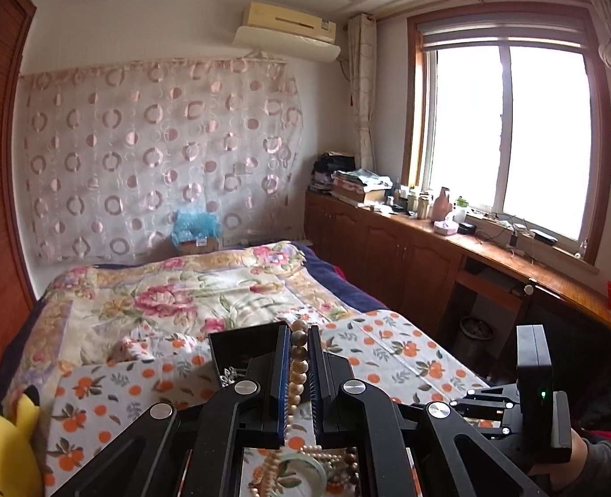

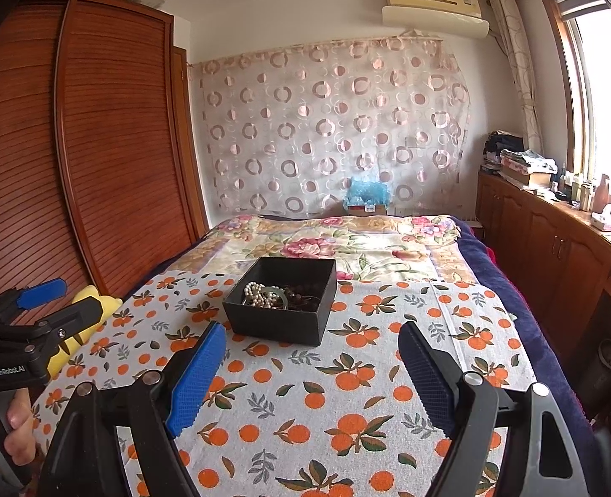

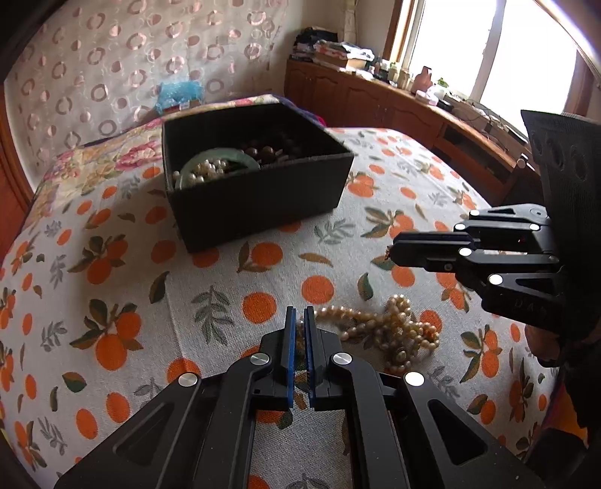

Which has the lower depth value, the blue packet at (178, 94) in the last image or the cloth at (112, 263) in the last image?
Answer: the cloth
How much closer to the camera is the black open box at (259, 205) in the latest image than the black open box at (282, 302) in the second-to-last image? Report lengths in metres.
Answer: 0.23 meters
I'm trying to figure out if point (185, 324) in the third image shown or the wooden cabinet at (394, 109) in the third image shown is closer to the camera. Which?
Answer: point (185, 324) in the third image shown
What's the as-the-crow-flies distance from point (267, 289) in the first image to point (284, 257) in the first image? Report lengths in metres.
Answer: 0.35 meters
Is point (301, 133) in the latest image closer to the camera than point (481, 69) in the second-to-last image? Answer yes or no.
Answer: yes
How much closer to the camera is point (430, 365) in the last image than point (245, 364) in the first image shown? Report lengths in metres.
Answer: 0.27 meters
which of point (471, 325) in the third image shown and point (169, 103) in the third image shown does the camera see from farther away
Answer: point (169, 103) in the third image shown
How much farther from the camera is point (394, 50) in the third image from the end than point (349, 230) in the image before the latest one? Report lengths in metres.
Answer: 0.39 meters
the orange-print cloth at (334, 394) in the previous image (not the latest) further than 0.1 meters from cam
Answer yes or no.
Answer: yes
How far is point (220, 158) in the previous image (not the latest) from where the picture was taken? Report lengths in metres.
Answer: 2.16 meters
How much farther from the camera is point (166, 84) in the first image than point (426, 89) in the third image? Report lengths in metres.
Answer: 0.54 meters
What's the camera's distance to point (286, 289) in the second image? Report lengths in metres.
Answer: 0.41 meters
